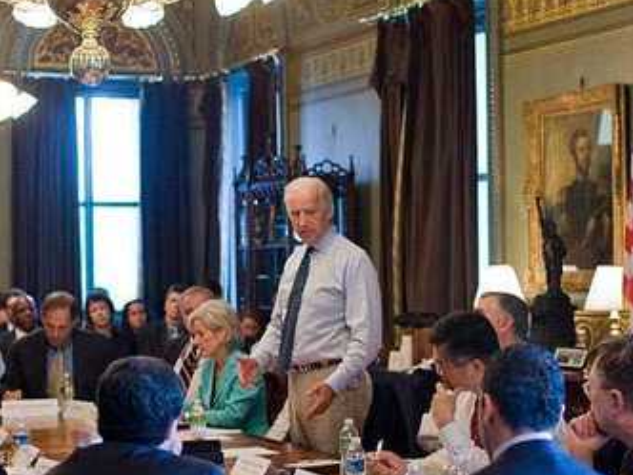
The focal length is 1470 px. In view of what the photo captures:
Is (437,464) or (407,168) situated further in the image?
(407,168)

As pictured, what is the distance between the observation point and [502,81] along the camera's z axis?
867 centimetres

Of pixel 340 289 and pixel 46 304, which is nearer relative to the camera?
pixel 340 289

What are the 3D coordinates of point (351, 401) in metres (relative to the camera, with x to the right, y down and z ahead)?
(0.14, 0.66, 5.90)

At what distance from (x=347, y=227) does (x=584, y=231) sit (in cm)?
272

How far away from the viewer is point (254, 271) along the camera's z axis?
11.6 metres

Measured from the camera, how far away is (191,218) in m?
13.4

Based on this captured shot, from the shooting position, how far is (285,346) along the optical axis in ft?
20.0

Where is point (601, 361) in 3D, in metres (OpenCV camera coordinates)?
(0.68, 0.29, 3.49)

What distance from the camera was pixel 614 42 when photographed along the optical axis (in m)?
7.75

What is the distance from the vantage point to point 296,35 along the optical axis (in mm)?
11394

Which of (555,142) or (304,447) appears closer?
(304,447)

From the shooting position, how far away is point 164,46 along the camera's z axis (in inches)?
527

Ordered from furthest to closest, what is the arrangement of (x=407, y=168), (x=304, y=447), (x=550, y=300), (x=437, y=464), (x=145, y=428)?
1. (x=407, y=168)
2. (x=550, y=300)
3. (x=304, y=447)
4. (x=437, y=464)
5. (x=145, y=428)

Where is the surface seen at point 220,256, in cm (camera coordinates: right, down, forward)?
(-84, 17, 1285)

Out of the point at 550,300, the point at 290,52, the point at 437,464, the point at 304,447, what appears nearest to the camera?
the point at 437,464

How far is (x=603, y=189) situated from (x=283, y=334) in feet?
8.05

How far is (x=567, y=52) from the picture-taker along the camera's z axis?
8116mm

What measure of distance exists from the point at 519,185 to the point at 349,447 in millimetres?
4610

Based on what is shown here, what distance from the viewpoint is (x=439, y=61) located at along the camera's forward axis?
9.24 metres

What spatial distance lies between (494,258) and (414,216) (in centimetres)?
95

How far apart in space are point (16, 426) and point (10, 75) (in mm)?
7408

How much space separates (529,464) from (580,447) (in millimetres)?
1555
